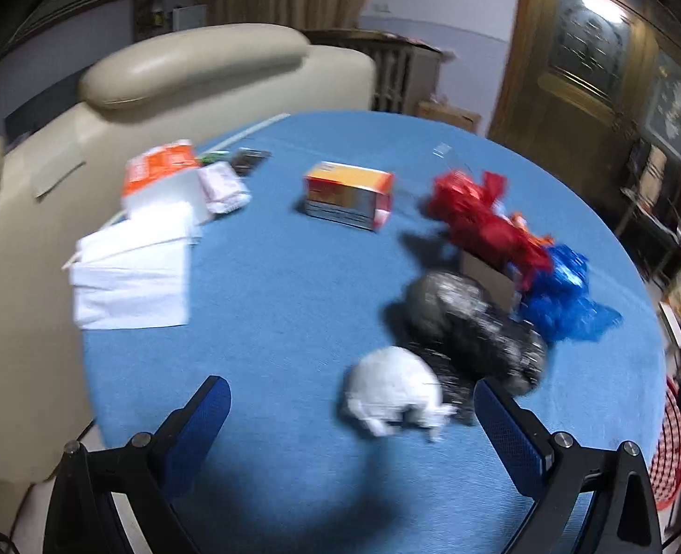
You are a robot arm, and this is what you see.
[request] What depth does the camera see the tabletop at (281, 303) at?
[reply] 0.225 m
[request] Report the depth value at the surface at (376, 451).
[reply] 0.150 m
[request] How far would I have to move to get from the tabletop at (281, 303) to the surface at (256, 107) in a straight line?
[reply] 0.541 m
[request] How distant is the surface at (530, 129) from the surface at (290, 125)?
[reply] 2.371 m
[request] Report the depth difference of the surface at (568, 223) with respect to the surface at (307, 519).
[reply] 0.246 m
[request] Identify the one closer to the camera: the surface at (310, 439) or the surface at (256, 107).
[reply] the surface at (310, 439)
[request] From this vantage point, how far off is the surface at (290, 125)?
[reply] 0.541 m
